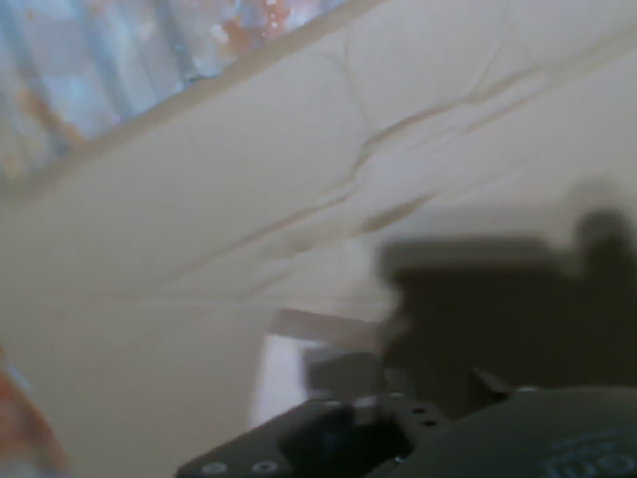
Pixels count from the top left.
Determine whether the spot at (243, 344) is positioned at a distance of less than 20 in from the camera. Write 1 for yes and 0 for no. 1
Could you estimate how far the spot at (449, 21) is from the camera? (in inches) 13.3 in
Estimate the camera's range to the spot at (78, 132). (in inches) 14.5 in
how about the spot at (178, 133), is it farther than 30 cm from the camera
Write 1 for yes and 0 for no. 1
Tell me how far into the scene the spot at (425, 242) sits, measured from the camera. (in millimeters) 359 mm
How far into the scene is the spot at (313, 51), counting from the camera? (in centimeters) 34.6 cm
